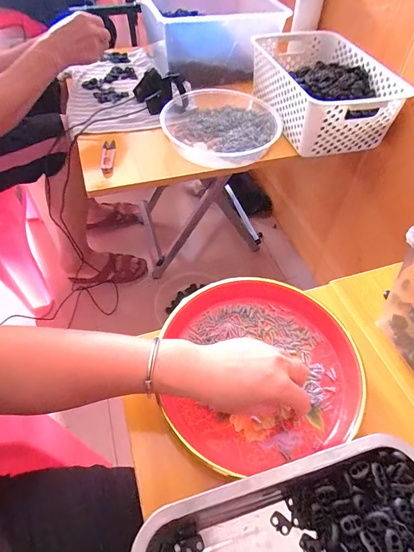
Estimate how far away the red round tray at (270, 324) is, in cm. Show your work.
Endpoints: (158, 398), (365, 398)
Physical size ~ 23.6 cm
Size in pixels = 365 - 158 = 207 px
Focal length ~ 340 px
Distance = focal length * physical size / size in pixels = 340 * 23.6 / 207 = 38.8 cm
